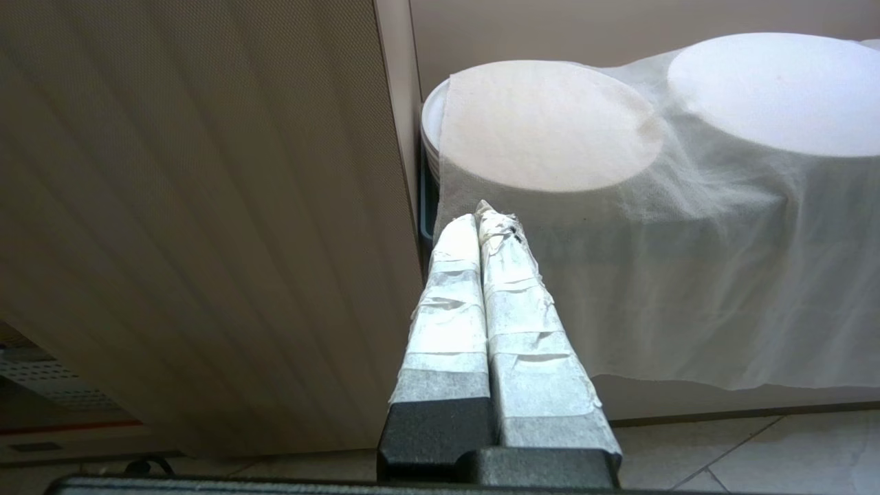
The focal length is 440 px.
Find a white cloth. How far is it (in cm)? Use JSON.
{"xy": [687, 275], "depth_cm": 41.8}
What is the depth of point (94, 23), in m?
0.237
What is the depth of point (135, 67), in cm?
25.4
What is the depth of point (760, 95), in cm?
44.2
